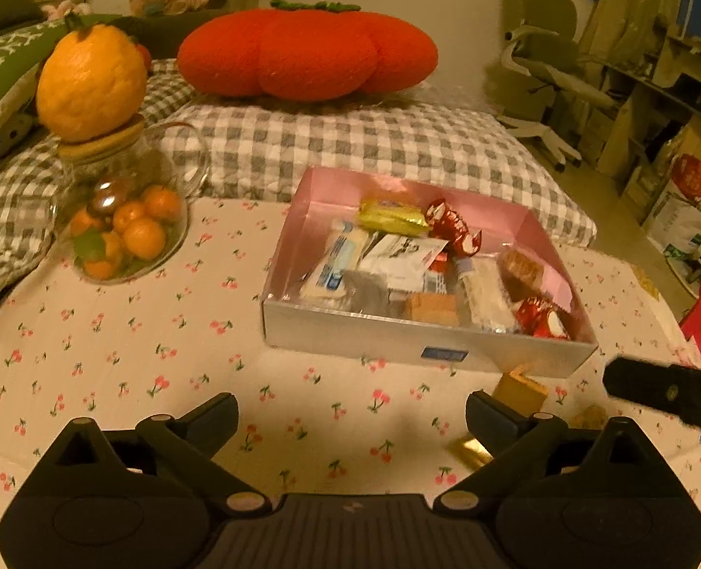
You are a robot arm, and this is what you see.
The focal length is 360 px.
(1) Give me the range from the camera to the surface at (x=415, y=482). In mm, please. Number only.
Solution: 192
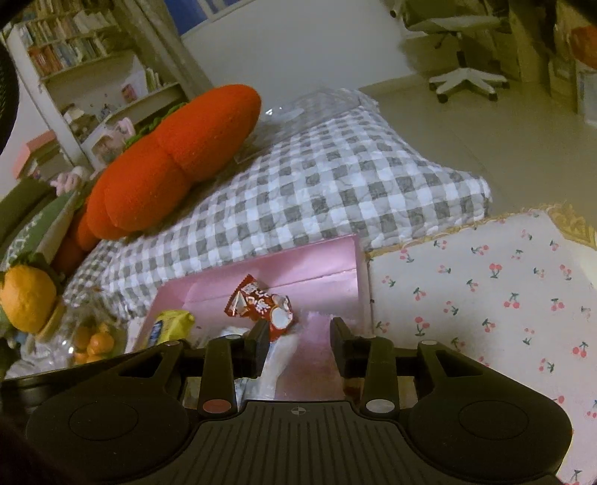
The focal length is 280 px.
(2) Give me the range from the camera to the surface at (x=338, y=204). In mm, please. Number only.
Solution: 278
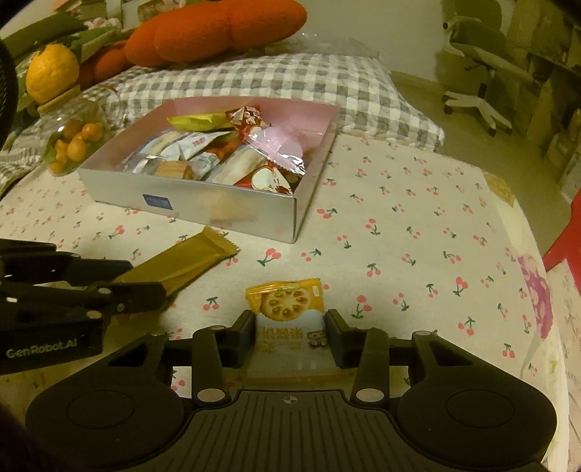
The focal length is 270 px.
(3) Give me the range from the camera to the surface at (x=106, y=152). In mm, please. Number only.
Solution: 253
